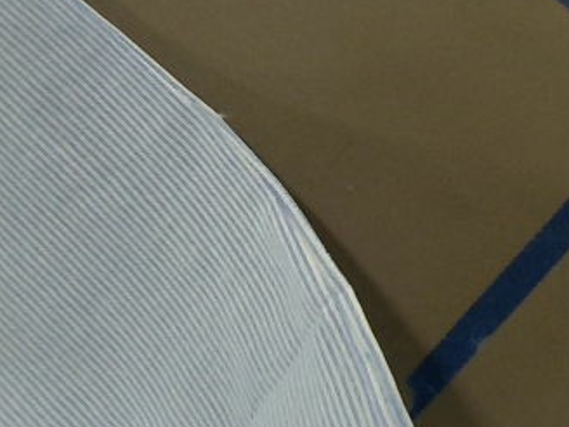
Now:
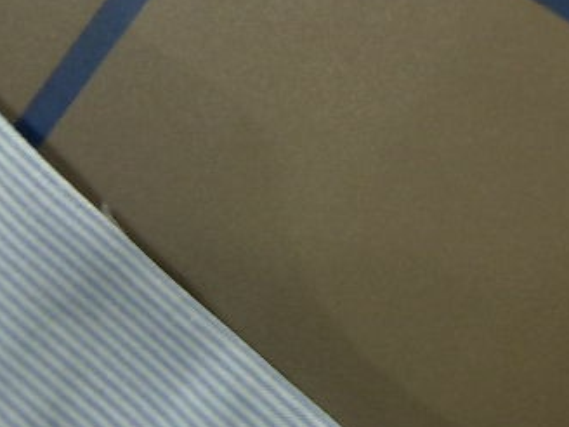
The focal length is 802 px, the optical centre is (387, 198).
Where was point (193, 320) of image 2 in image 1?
out of view
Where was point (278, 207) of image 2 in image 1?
out of view
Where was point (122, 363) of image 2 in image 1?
out of view
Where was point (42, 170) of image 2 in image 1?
out of view
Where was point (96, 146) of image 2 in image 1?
out of view
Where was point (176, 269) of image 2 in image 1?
out of view
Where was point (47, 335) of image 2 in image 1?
out of view
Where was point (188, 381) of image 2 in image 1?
out of view
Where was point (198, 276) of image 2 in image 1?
out of view
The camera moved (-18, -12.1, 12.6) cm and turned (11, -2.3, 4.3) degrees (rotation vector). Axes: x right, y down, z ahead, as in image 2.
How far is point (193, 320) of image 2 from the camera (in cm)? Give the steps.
Match in image 1: out of view, so can't triangulate
Depth ≈ 18.2 cm
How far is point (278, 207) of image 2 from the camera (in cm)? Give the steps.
Match in image 1: out of view, so can't triangulate
Depth ≈ 18.9 cm
